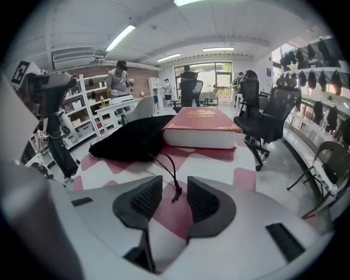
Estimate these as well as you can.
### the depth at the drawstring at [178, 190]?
around 0.10 m

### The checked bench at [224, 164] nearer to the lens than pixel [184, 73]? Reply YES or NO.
YES

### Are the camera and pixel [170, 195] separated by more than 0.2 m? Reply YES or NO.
NO

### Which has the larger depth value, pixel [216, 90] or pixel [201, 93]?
pixel [216, 90]

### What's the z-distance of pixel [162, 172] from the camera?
around 0.14 m

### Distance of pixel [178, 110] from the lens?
around 1.76 m

